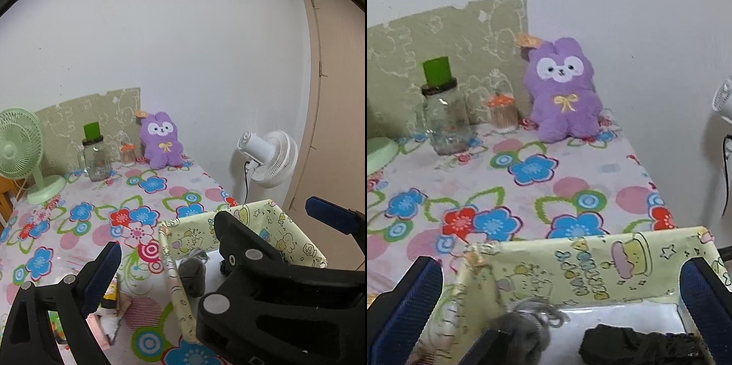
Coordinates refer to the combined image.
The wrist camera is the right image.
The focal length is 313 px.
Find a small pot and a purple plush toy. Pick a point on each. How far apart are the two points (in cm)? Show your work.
Small pot: at (503, 114), depth ≈ 62.3 cm
Purple plush toy: at (565, 93), depth ≈ 56.6 cm
Offset across the image ≈ 12.9 cm
Depth offset = 62.3 - 56.6 = 5.7 cm
Straight-line distance = sqrt(offset across the image^2 + depth offset^2) = sqrt(12.9^2 + 5.7^2) = 14.1 cm
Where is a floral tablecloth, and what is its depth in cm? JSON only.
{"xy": [512, 202], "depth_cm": 44.3}
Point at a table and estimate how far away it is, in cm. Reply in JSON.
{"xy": [543, 182], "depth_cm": 48.1}
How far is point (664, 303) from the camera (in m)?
0.268
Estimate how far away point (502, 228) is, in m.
0.398
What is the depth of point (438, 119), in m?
0.548
